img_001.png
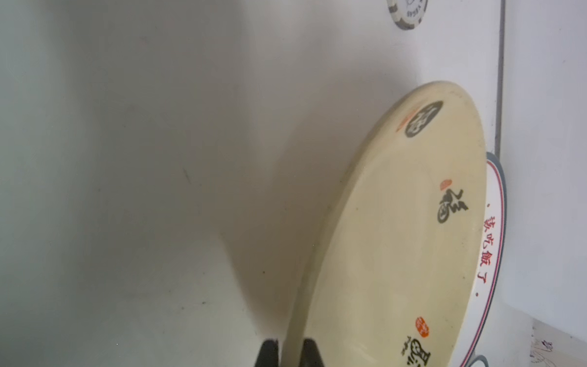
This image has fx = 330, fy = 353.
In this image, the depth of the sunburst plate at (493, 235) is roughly 0.315 metres.
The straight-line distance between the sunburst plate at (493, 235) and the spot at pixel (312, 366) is 0.297 metres.
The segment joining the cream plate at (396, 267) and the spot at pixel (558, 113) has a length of 0.209 metres.
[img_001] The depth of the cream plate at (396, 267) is 0.160 metres.
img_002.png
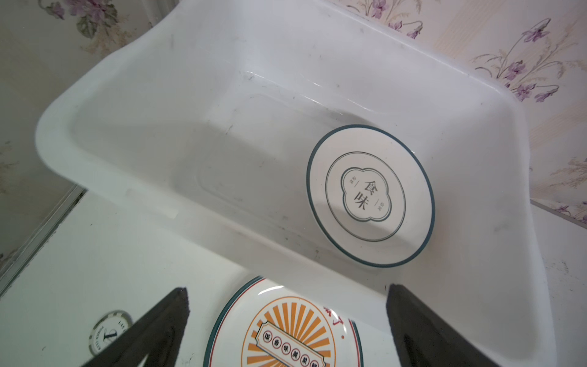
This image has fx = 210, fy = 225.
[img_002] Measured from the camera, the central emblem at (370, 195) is 0.276 metres away.
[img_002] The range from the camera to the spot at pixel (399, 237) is 0.260 metres.
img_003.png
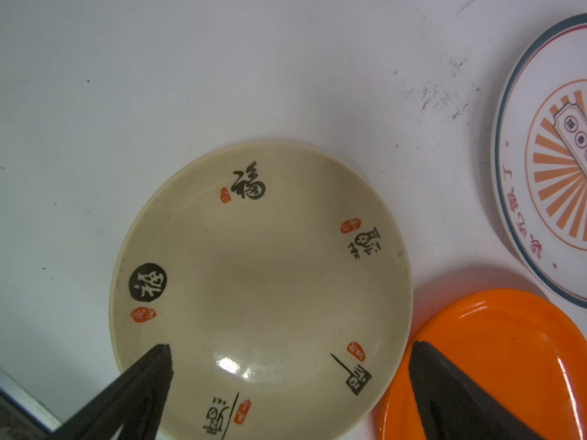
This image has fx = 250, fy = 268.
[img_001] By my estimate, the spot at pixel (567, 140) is 0.262 metres from the camera.
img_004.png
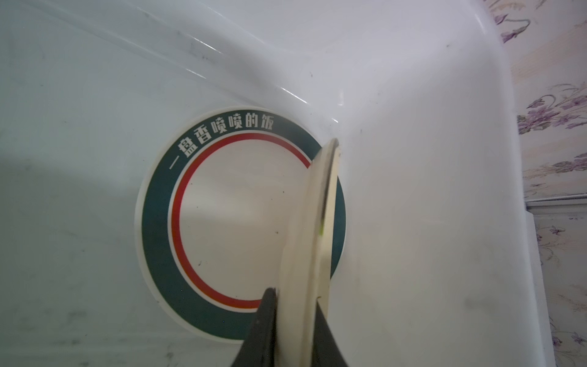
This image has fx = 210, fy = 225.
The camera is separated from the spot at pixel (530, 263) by 0.111 metres.
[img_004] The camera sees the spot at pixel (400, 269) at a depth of 0.162 metres.
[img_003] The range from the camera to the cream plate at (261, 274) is 0.141 metres.
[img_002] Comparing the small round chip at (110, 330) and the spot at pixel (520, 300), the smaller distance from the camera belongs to the spot at pixel (520, 300).
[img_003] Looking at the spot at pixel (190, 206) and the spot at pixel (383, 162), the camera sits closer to the spot at pixel (190, 206).
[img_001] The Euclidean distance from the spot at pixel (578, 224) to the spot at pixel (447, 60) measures 0.182 metres.
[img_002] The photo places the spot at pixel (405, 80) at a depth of 0.299 metres.
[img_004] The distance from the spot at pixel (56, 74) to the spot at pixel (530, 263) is 0.313 metres.
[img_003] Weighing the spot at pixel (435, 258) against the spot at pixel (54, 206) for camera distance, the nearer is the spot at pixel (54, 206).
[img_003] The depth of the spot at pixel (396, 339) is 0.140 metres.
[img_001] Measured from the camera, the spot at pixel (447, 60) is 0.220 metres away.
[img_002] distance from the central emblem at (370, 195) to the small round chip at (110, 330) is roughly 0.340 metres
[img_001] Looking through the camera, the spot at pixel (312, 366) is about 0.081 metres away.
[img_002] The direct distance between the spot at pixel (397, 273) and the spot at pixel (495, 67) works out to 0.311 metres.
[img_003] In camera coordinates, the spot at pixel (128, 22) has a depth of 0.130 metres.
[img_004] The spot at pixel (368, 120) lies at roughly 0.228 metres from the camera.
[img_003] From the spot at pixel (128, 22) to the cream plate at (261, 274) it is 0.147 metres.
